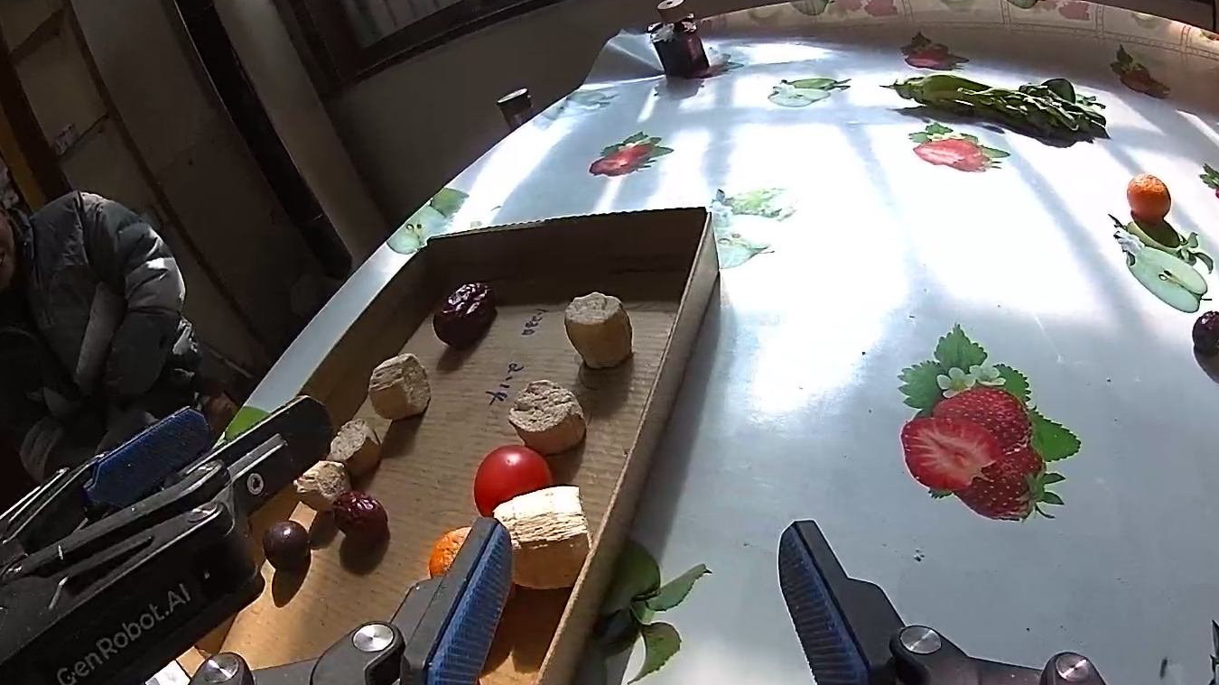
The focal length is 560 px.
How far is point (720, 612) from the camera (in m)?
0.167
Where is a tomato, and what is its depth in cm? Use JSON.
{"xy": [507, 471], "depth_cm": 19.4}
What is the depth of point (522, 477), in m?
0.194
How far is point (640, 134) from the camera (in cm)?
47.2
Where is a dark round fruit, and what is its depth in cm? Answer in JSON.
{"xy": [287, 541], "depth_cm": 21.4}
